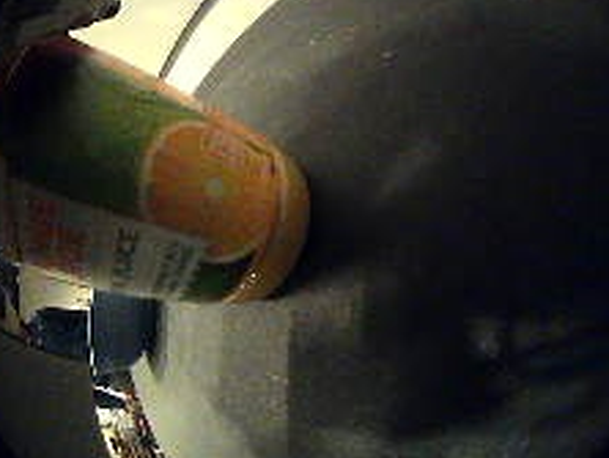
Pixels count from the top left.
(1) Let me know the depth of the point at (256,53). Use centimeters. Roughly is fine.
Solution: It's roughly 21 cm from the lens.
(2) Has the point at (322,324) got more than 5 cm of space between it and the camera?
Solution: yes
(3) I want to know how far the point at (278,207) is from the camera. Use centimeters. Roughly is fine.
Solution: About 7 cm from the camera.
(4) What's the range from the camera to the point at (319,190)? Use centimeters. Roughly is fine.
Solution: Approximately 8 cm.
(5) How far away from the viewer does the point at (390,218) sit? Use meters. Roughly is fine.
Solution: 0.06 m or so.
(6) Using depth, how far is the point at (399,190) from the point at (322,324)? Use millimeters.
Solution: Roughly 50 mm in a straight line.
